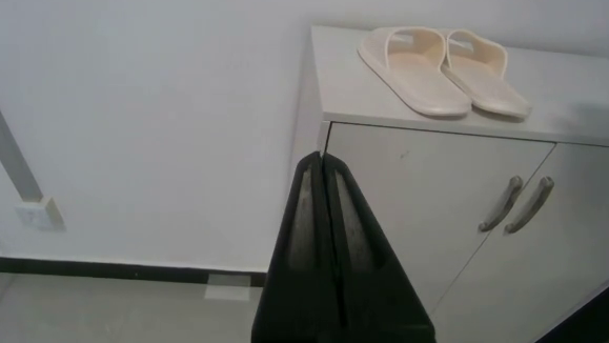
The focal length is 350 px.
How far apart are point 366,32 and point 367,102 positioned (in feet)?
0.711

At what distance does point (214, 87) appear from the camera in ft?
1.668

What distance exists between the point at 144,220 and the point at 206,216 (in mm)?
124

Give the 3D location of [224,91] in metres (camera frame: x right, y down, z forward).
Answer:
(-0.120, -0.120, 0.512)

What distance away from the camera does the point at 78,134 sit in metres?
0.542

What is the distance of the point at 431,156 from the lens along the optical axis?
314 millimetres

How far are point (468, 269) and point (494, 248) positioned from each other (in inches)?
1.79

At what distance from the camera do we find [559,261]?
0.431 m

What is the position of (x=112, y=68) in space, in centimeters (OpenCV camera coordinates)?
(-27.5, -14.7, 48.3)

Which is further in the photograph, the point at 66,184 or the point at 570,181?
the point at 66,184

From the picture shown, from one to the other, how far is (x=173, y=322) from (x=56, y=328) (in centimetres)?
23.3

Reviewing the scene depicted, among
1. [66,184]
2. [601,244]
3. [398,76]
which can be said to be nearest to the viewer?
[398,76]

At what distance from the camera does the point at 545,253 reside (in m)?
0.419

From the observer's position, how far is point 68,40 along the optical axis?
1.501 feet

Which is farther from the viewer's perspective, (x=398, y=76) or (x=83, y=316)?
(x=83, y=316)

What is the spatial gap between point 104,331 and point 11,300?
21.8 centimetres

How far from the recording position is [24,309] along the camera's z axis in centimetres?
69.5

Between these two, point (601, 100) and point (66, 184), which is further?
point (66, 184)

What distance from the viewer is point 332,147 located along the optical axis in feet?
0.971

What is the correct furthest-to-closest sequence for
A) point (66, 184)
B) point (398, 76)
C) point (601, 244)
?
point (66, 184)
point (601, 244)
point (398, 76)

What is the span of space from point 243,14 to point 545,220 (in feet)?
1.442

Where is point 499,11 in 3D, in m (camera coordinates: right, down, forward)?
(0.267, -0.221, 0.483)

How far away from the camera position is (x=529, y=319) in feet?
1.717
